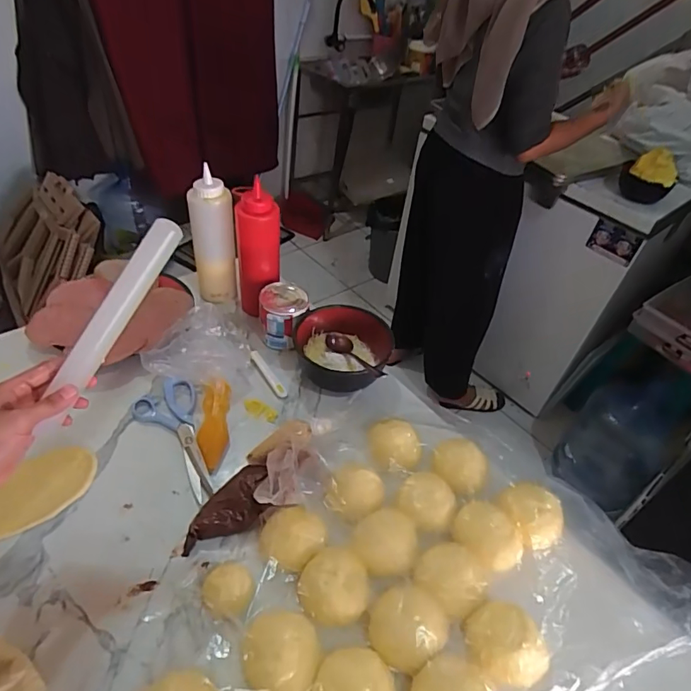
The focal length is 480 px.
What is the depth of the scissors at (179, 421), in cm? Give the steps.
Edges: (138, 399), (212, 495)
Physical size parallel to the image plane ≈ 15.4 cm
Apparent size = √((212 - 138)² + (495 - 399)²) = 121 px
Distance from the camera = focal length × physical size / apparent size = 480 × 15.4 / 121 = 61.1 cm
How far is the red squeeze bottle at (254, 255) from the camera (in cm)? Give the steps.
Edges: (252, 186), (258, 315)
Physical size parallel to the image plane ≈ 20.4 cm
Apparent size = √((258 - 252)² + (315 - 186)²) = 129 px
Distance from the camera = focal length × physical size / apparent size = 480 × 20.4 / 129 = 75.9 cm
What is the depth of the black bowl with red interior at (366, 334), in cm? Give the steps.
Edges: (293, 344), (393, 344)
Physical size parallel to the image plane ≈ 15.0 cm
Apparent size = 393 - 293 = 100 px
Distance from the camera = focal length × physical size / apparent size = 480 × 15.0 / 100 = 72.0 cm
